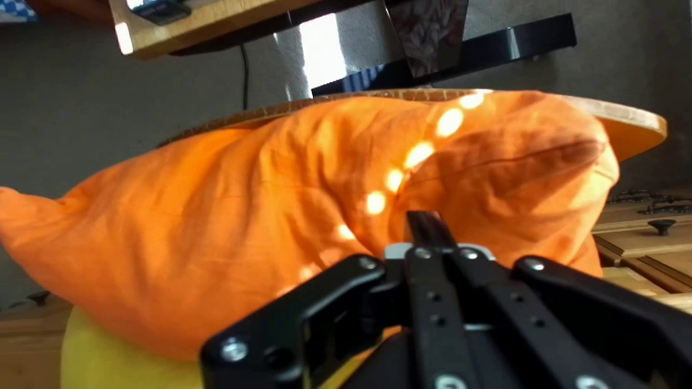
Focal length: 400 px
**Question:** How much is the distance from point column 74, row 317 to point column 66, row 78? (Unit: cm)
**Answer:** 131 cm

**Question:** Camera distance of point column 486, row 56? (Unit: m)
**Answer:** 0.97 m

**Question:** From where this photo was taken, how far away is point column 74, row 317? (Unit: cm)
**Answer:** 36 cm

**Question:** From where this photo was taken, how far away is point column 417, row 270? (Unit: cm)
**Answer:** 12 cm

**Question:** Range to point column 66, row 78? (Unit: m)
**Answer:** 1.34 m

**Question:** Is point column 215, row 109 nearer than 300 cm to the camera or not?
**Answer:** Yes

